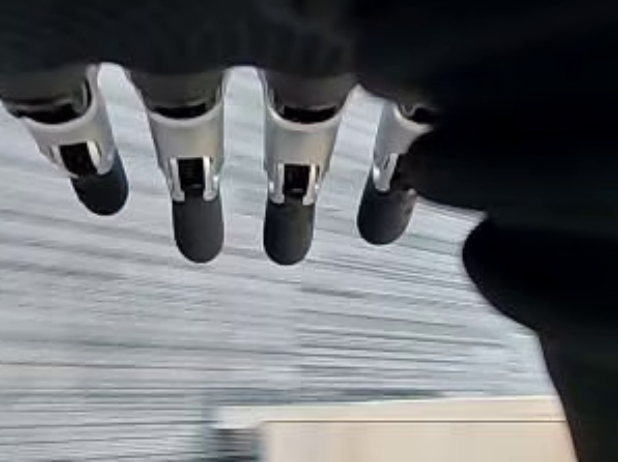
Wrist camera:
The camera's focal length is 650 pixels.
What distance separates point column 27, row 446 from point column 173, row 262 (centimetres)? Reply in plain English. Just about 22.7 centimeters.
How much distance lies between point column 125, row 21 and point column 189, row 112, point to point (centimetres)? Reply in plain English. It comes to 4.7 centimeters.
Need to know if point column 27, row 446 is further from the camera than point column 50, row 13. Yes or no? Yes
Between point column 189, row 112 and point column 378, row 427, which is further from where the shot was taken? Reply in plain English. Point column 378, row 427.
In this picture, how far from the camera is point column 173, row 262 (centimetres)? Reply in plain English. Close to 66.1 centimeters.
